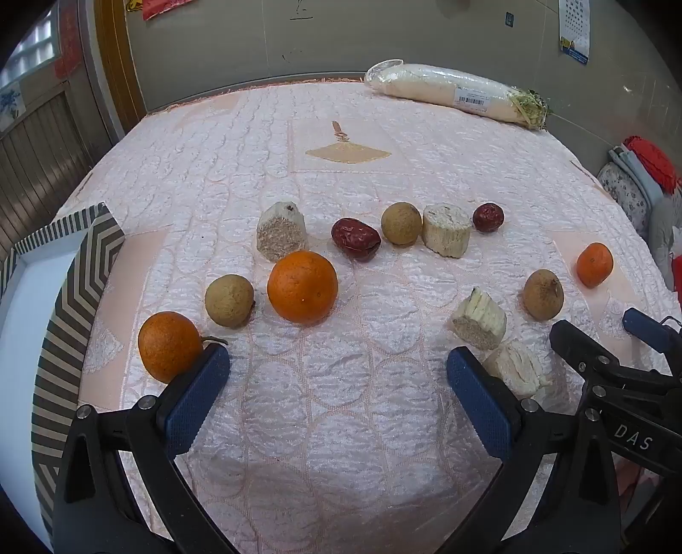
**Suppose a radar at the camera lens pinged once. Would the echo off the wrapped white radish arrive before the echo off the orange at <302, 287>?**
No

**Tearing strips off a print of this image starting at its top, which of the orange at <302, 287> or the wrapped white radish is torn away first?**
The wrapped white radish

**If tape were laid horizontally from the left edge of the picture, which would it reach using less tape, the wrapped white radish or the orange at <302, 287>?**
The orange

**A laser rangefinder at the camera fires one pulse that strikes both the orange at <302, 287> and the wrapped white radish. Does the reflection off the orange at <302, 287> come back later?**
No

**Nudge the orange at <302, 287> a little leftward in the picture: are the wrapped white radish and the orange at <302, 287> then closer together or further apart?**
Further apart

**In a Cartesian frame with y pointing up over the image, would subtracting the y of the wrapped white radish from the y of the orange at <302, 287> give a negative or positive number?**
Negative

